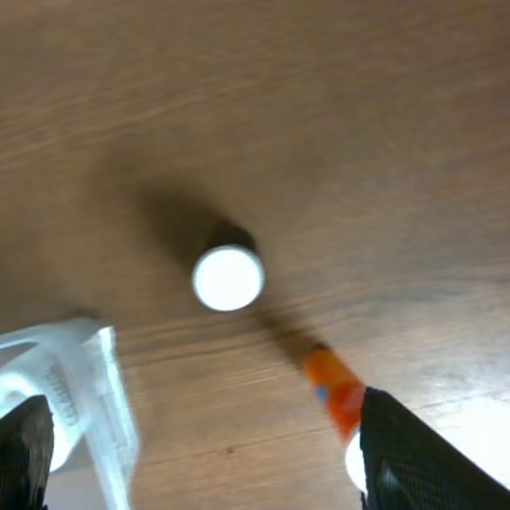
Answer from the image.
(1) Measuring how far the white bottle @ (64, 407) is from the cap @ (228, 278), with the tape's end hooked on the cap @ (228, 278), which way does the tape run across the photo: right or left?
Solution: left
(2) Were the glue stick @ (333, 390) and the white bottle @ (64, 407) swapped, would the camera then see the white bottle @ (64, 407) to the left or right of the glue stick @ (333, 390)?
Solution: right
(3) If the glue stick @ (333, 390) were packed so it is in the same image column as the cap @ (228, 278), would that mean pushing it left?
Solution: yes
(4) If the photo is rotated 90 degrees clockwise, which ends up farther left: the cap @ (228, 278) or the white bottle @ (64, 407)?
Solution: the white bottle
